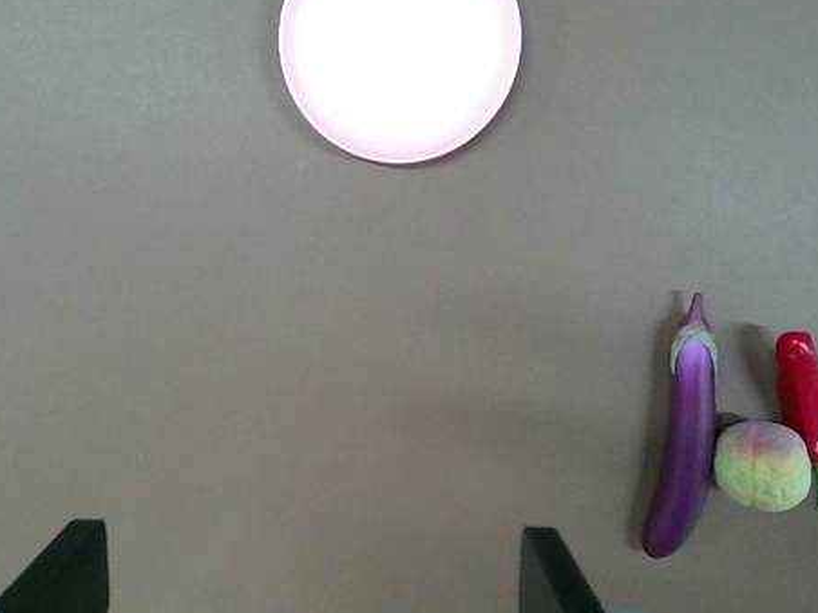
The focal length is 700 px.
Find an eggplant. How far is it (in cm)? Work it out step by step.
Position in the image: (683, 429)
Endpoints: (668, 554), (706, 319)
Apparent span = √((706 - 668)² + (554 - 319)²) = 238 px
Real span ≈ 22.1 cm
Depth = focal length · real span / apparent span = 700 · 22.1 / 238 = 65.0 cm
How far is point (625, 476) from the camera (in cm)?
66.1
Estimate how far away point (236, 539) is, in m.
0.68
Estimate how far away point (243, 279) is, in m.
0.63
